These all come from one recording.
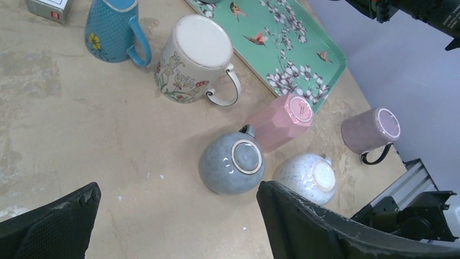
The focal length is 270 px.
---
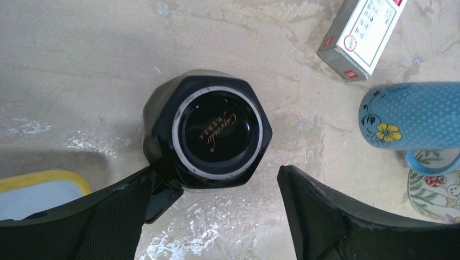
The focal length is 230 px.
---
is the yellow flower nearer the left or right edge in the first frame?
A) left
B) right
A
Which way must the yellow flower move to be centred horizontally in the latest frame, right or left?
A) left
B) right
A
